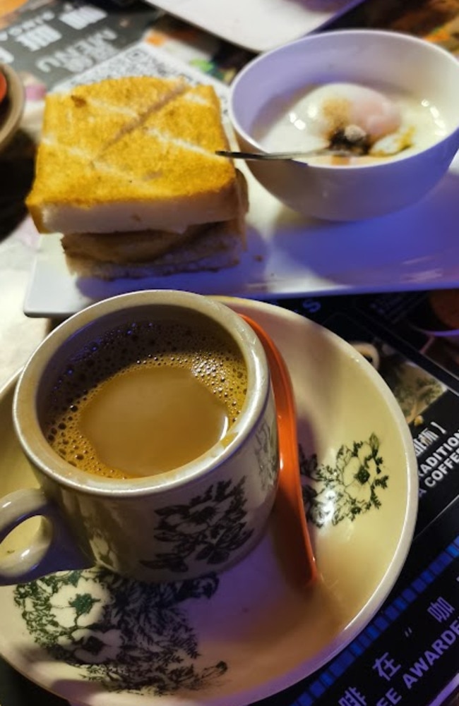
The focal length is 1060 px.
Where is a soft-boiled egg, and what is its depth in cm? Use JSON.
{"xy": [346, 111], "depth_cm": 49.5}
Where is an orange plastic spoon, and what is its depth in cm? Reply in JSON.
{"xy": [287, 467], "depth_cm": 36.7}
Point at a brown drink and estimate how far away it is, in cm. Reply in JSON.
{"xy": [145, 398], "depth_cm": 35.7}
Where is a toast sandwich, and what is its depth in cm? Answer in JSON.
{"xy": [138, 178], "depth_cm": 47.3}
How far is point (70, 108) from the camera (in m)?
0.520
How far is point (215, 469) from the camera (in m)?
0.312
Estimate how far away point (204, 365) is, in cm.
35.6
